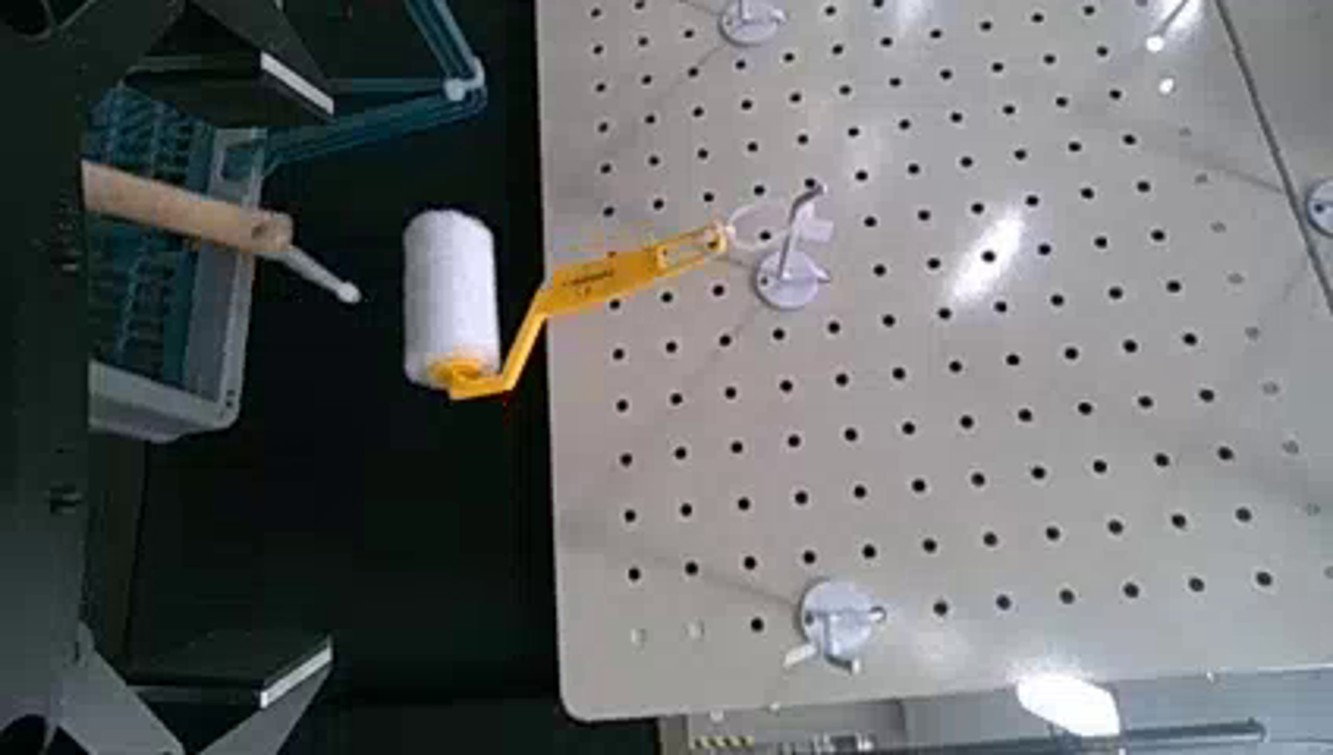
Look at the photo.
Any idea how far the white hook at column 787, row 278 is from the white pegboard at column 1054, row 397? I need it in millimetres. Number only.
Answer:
146
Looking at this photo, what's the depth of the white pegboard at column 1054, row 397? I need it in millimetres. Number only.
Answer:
337
